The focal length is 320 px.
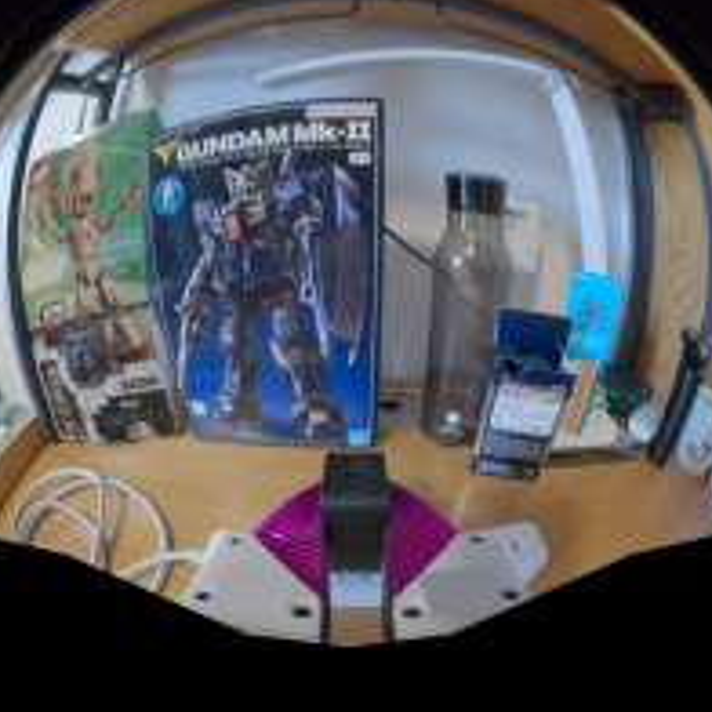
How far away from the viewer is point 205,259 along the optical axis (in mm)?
218

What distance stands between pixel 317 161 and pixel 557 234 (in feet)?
1.224

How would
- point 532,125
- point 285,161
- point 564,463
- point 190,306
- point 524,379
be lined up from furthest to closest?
point 532,125 → point 564,463 → point 190,306 → point 524,379 → point 285,161

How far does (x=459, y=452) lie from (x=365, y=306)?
0.172m

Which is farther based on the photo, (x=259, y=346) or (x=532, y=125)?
(x=532, y=125)

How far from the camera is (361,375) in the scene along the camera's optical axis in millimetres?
263

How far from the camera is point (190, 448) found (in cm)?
28.8

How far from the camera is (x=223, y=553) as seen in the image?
8.0 cm

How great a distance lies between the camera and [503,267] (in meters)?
0.239

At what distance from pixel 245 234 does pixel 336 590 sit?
242 mm

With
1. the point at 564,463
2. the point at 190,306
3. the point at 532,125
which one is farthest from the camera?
the point at 532,125

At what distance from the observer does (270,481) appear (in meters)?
0.258

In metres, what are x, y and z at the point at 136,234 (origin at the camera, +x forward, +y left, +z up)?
(0.229, 0.207, 0.116)

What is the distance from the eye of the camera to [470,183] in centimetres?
21.8

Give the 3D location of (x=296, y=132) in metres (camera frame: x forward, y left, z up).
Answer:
(0.176, 0.040, 0.155)

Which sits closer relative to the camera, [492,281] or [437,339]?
[492,281]

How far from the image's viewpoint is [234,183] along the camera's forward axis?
19.2 centimetres

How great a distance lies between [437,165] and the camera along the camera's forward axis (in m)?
0.343

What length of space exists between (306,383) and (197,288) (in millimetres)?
121

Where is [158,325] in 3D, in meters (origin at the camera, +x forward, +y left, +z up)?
(0.265, 0.192, 0.031)

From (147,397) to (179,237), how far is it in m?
0.174

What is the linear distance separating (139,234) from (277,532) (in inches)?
11.16

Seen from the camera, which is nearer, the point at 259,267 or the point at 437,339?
the point at 259,267
